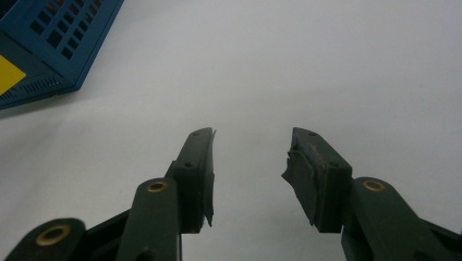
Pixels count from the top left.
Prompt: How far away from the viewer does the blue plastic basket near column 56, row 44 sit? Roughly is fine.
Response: 27 cm

